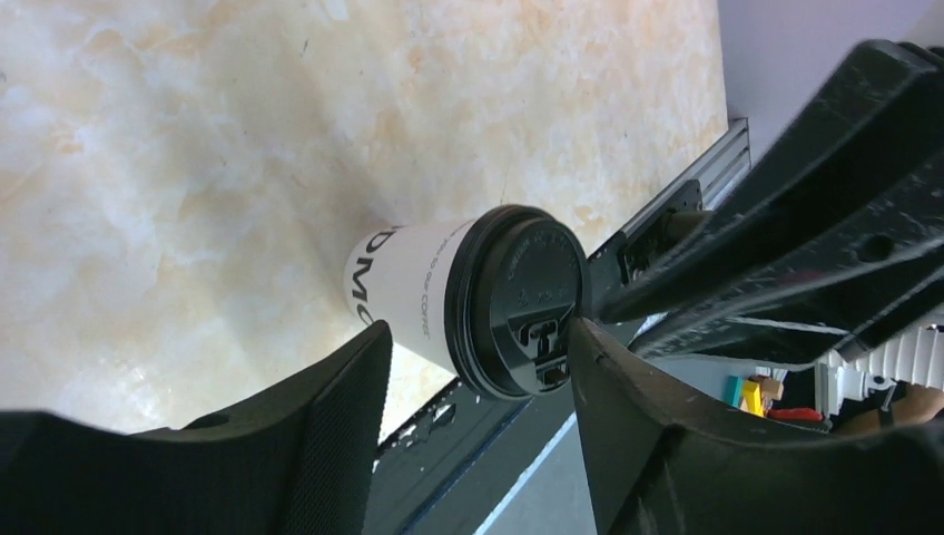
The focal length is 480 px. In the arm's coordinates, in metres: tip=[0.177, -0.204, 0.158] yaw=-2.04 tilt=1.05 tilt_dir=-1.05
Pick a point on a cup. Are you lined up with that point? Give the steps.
Cup: at (473, 284)
Going straight down, the gripper lands at: (285, 291)
Offset right in the image ≈ 0.029 m
Offset up in the image ≈ 0.009 m
Image right, in the arm's axes = (cos(yaw), sin(yaw)) = (cos(-2.04), sin(-2.04)) = (-0.452, -0.892)
Image up, in the arm's axes = (-sin(yaw), cos(yaw)) = (0.892, -0.452)
Move = offset right * image right + offset up * image up = 0.029 * (-0.452, -0.892) + 0.009 * (0.892, -0.452) = (-0.005, -0.030) m
New position = tip + move = (0.177, -0.204) + (-0.005, -0.030) = (0.172, -0.234) m
Length of the move = sqrt((-0.005)^2 + (-0.030)^2) = 0.030 m
Lined up (within 0.02 m)? 0.030 >= 0.02, so no
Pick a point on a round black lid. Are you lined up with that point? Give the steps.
Round black lid: at (519, 292)
Going straight down, the gripper lands at: (285, 291)
Offset right in the image ≈ 0.047 m
Offset up in the image ≈ 0.006 m
Image right, in the arm's axes = (cos(yaw), sin(yaw)) = (cos(-2.04), sin(-2.04)) = (-0.452, -0.892)
Image up, in the arm's axes = (-sin(yaw), cos(yaw)) = (0.892, -0.452)
Move = offset right * image right + offset up * image up = 0.047 * (-0.452, -0.892) + 0.006 * (0.892, -0.452) = (-0.016, -0.045) m
New position = tip + move = (0.177, -0.204) + (-0.016, -0.045) = (0.161, -0.249) m
Length of the move = sqrt((-0.016)^2 + (-0.045)^2) = 0.048 m
Lined up (within 0.02 m)? 0.048 >= 0.02, so no
